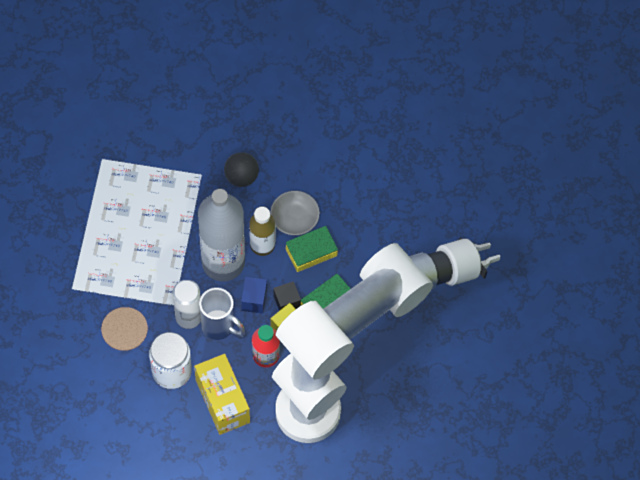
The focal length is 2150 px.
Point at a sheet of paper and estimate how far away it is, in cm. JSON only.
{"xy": [137, 232], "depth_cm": 440.7}
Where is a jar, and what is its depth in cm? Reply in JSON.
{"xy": [170, 360], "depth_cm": 416.8}
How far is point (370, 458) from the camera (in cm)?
421.7
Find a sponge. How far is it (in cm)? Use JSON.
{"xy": [311, 249], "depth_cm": 436.2}
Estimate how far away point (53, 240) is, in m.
4.396
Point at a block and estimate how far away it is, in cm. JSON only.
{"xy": [254, 295], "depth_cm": 430.1}
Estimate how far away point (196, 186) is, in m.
4.452
